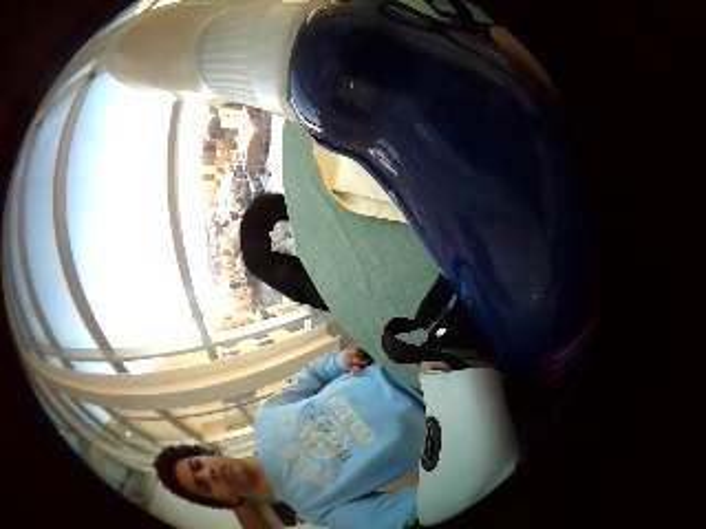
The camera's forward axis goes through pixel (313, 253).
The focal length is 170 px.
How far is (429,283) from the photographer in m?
0.203

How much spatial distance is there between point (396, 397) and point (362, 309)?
21.8 cm

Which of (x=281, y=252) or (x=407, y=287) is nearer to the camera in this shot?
(x=407, y=287)

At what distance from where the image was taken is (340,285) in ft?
1.202

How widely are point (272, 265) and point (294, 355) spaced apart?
106.1cm

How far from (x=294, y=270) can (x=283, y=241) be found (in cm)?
14.4

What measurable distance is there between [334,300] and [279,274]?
1.465 ft

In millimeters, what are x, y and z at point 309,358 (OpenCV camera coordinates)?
(-28, 982, 1429)

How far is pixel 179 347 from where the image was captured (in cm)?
126.6

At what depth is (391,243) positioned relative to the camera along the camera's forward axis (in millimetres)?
249

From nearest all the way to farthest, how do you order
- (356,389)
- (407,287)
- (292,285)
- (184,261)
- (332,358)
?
(407,287), (356,389), (332,358), (292,285), (184,261)

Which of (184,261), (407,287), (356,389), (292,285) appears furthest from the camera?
(184,261)

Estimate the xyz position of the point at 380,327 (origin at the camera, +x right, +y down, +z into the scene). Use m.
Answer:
(0.123, 0.136, 0.283)

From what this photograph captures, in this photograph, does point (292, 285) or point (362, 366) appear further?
point (292, 285)

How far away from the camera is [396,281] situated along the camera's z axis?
0.249m

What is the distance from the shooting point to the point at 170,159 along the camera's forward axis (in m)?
0.967

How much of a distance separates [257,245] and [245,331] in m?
1.322

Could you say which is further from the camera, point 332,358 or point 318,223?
point 332,358

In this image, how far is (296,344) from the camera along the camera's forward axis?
5.131 ft

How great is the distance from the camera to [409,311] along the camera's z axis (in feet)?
0.763

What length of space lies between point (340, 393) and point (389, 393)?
0.439 feet

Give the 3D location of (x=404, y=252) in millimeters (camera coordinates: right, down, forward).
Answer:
(134, -1, 231)

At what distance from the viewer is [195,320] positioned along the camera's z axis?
1.287 metres
